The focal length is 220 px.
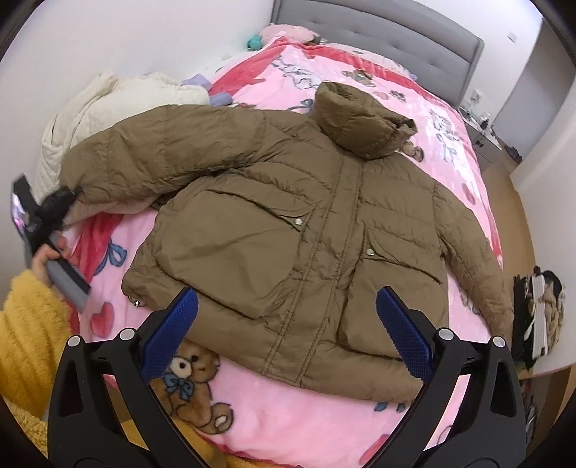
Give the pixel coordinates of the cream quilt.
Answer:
[107, 104]

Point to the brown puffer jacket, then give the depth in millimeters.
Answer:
[288,230], 361 millimeters

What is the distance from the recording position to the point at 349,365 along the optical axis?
0.901ft

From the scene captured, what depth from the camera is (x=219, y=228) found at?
32.5cm

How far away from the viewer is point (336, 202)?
433 millimetres

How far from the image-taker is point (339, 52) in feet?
3.169

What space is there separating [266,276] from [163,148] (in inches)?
11.60

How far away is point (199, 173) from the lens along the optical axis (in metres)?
0.389

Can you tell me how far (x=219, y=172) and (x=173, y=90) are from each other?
0.898 feet

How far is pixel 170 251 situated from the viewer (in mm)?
301

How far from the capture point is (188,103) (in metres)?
0.414

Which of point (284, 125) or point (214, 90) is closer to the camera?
point (284, 125)

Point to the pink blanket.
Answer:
(288, 424)

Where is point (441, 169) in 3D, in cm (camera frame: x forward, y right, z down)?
(62.4, 54.4, -21.2)

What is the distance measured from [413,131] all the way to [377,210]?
0.920ft

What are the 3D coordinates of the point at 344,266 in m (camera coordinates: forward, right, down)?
(0.368, 0.099, 0.063)

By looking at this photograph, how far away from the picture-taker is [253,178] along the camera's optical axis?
0.421 m

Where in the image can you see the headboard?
(378, 32)

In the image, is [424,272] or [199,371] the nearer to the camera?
[199,371]

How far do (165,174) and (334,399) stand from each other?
0.500 m

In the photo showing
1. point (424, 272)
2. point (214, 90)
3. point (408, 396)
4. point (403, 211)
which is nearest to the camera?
point (408, 396)
